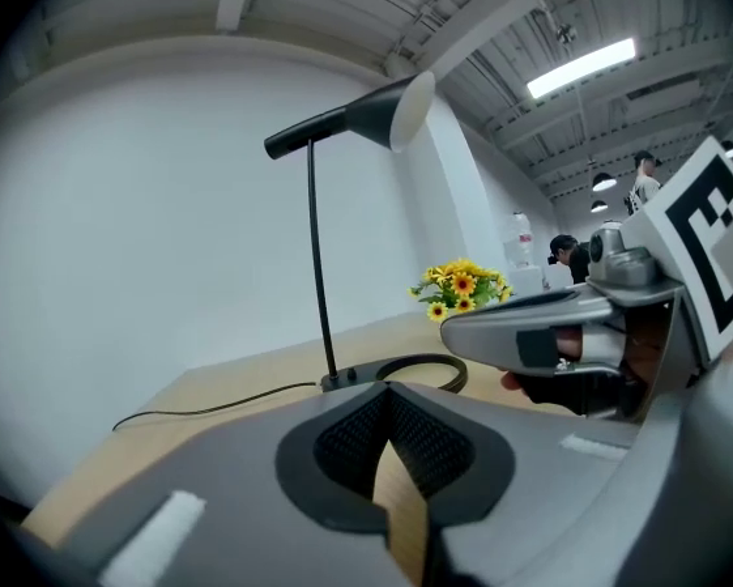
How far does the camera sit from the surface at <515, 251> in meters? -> 1.31 m
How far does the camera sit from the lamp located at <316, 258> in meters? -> 0.29 m
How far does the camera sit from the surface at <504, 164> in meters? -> 2.42 m
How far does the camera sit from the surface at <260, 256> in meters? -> 0.72 m
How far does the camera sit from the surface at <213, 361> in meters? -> 0.60 m
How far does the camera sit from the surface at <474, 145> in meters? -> 1.96 m
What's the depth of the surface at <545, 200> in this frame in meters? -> 3.60 m
